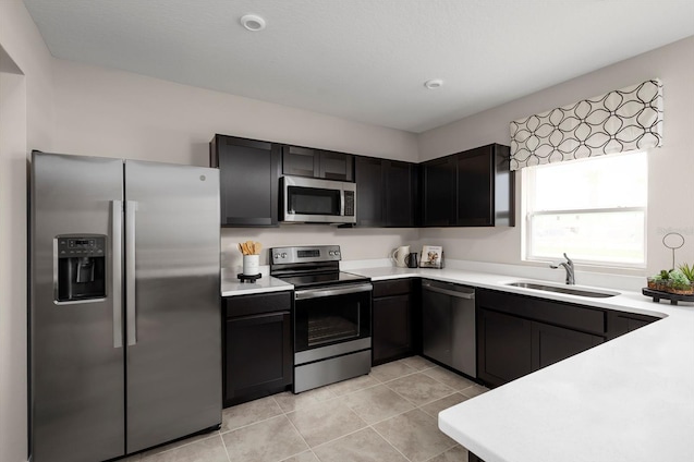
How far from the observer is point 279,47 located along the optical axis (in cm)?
231

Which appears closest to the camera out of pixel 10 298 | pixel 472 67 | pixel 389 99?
pixel 10 298

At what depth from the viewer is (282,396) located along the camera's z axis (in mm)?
2688

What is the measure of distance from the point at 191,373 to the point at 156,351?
0.27 metres

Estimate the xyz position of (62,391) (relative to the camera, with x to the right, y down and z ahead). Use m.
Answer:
(-1.54, 0.87, 1.81)

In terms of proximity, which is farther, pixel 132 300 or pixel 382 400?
pixel 382 400

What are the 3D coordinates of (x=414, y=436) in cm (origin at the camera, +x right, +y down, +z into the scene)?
(44, 133, 216)

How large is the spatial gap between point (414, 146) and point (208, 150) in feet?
8.36

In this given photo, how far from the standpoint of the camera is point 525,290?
2476mm

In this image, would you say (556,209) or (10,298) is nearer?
(10,298)

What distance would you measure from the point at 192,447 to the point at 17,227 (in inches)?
63.4

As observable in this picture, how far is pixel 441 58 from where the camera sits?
2446 mm

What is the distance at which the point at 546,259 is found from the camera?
9.95 feet

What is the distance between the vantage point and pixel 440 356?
3182 millimetres

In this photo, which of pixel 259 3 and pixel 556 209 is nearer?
pixel 259 3

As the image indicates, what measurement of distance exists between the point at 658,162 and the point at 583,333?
4.34ft

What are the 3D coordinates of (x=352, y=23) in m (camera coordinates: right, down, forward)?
(0.03, -1.27, 2.04)

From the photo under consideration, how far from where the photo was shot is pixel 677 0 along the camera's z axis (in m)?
1.84

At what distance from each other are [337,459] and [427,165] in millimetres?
2961

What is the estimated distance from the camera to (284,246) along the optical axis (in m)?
3.34

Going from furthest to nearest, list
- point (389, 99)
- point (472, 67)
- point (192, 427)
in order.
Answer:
point (389, 99)
point (472, 67)
point (192, 427)

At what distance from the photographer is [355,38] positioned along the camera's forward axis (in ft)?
7.23

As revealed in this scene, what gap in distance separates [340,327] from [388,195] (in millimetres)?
1545
